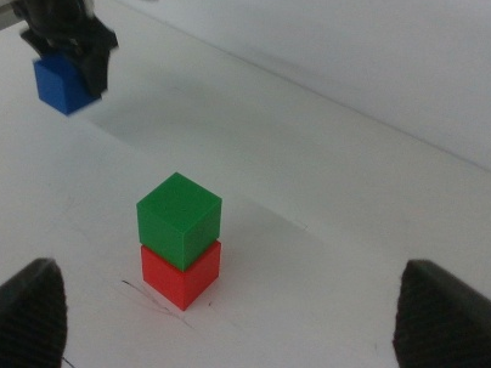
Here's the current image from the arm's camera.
Reading the scene left to right like a line of text, which comes first, the blue cube at x=63, y=94 or the green cube at x=179, y=210?
the blue cube
From the camera's view, is it untrue that the blue cube at x=63, y=94 is not to the right of the red cube at x=176, y=283?
no
If you read the image row by row starting at the bottom edge, which of the green cube at x=179, y=210 or the red cube at x=176, y=283 comes up first?
the red cube
